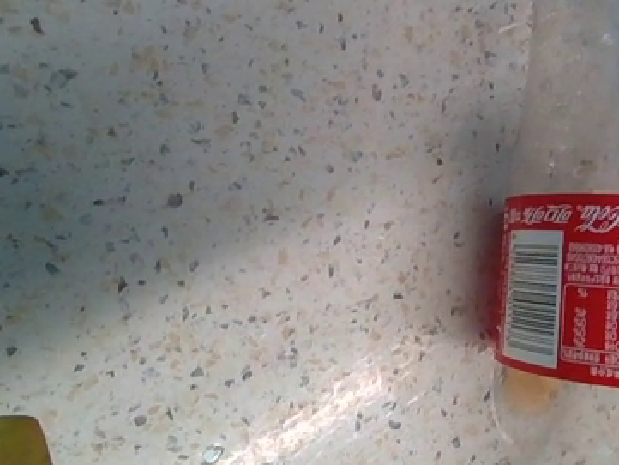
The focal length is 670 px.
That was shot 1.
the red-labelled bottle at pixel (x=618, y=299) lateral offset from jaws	5.7 cm right.
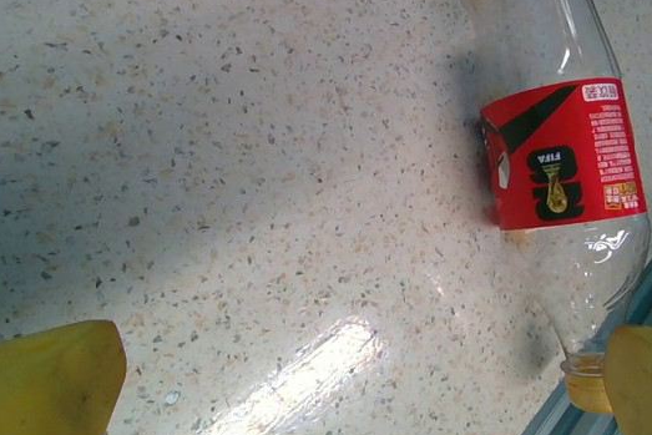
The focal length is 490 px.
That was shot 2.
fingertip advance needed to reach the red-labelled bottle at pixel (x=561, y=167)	12.8 cm.
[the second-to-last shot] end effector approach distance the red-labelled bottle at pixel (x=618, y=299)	6.2 cm.
